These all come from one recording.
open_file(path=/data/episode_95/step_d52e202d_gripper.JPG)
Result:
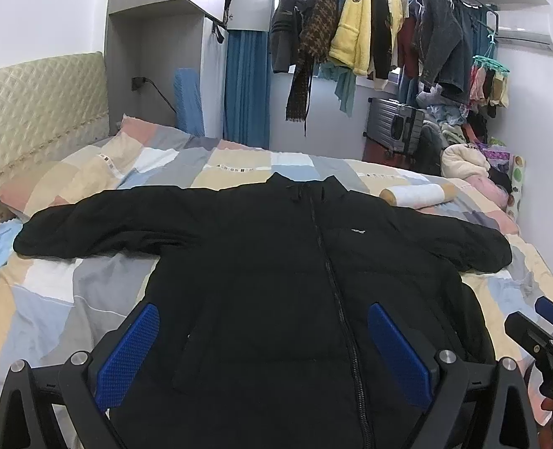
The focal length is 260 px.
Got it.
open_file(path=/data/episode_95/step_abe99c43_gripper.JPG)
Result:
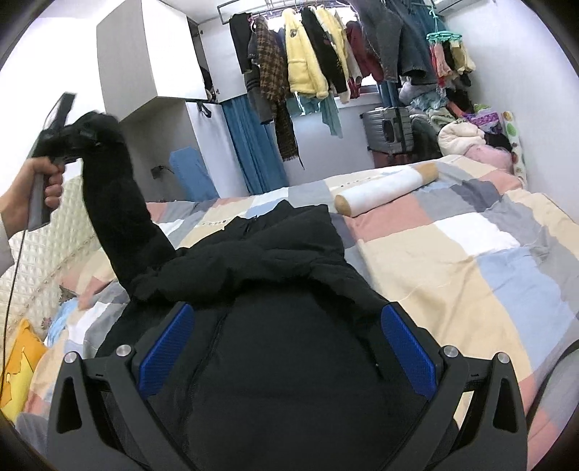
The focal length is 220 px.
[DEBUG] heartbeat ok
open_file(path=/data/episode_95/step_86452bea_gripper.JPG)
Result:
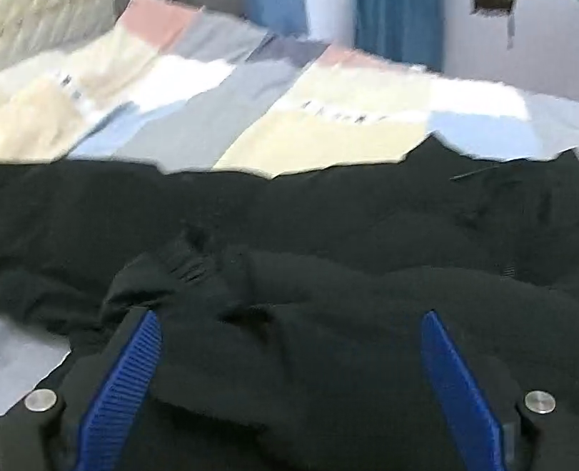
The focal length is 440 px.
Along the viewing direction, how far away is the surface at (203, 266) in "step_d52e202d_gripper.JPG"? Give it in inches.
Somewhere near 16.6 inches.

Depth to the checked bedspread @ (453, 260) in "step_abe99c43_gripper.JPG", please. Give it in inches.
Its depth is about 13.0 inches.

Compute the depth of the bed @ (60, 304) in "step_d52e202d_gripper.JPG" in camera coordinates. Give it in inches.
12.4 inches from the camera.

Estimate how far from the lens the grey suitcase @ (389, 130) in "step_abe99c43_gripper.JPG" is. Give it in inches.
It's roughly 61.7 inches from the lens.

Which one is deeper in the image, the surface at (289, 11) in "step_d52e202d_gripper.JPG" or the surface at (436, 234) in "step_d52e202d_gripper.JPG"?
The surface at (289, 11) in "step_d52e202d_gripper.JPG" is the more distant one.

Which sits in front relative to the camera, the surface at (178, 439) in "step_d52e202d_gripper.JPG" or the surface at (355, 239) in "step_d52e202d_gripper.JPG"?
The surface at (178, 439) in "step_d52e202d_gripper.JPG", I think.

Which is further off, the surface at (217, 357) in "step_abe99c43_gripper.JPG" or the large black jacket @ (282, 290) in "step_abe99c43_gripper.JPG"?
Looks like the large black jacket @ (282, 290) in "step_abe99c43_gripper.JPG".

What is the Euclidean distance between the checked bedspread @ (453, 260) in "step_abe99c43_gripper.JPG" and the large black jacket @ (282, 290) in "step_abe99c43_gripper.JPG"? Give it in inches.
They're about 12.6 inches apart.

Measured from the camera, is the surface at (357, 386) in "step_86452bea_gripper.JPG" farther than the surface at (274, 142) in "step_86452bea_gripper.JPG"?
No.

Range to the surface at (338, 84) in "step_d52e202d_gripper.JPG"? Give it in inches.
The surface at (338, 84) in "step_d52e202d_gripper.JPG" sits about 68.3 inches away.

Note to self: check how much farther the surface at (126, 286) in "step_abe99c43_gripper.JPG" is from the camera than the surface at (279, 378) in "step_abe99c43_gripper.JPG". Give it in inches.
About 7.4 inches further away.

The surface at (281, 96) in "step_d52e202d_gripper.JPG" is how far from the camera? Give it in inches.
Looks like 86.1 inches.

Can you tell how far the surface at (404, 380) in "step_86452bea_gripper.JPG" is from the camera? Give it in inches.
The depth is 7.1 inches.

